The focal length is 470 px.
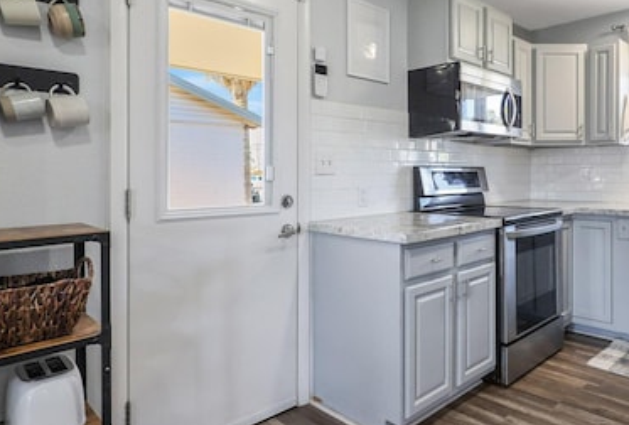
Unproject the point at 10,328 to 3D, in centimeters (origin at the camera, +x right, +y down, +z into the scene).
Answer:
(-79, 30, 144)

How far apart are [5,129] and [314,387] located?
5.83 feet

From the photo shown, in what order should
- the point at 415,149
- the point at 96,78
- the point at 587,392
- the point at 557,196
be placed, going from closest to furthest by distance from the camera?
1. the point at 96,78
2. the point at 587,392
3. the point at 415,149
4. the point at 557,196

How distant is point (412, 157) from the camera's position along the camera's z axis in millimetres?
2998

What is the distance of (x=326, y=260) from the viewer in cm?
244

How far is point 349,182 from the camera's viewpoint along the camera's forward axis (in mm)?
2662

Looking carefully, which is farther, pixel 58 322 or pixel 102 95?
pixel 102 95

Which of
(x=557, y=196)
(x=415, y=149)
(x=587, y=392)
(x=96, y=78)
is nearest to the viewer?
(x=96, y=78)

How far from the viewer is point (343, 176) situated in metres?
2.63

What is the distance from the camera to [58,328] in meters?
1.53

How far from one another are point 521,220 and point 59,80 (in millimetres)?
2287

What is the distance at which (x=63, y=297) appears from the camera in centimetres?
151

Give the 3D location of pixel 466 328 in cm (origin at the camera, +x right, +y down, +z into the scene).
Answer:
(78, 58, 234)

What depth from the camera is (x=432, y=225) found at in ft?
7.37

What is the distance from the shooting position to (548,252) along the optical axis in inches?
116

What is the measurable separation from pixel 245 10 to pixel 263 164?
2.36ft

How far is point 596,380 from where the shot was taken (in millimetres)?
2572

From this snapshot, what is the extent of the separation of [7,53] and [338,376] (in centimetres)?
188

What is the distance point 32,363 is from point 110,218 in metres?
0.52

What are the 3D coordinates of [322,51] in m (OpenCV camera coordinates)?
(0.06, -0.86, 2.48)

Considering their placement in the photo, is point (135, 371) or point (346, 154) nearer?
point (135, 371)

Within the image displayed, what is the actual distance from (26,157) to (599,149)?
3.84m

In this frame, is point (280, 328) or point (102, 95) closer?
point (102, 95)
